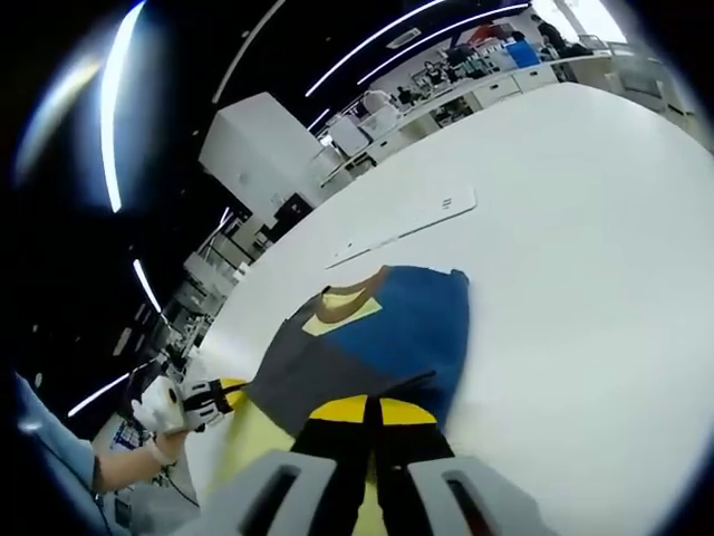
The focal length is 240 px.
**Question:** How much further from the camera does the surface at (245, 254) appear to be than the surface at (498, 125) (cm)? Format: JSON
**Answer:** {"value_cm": 535.1}

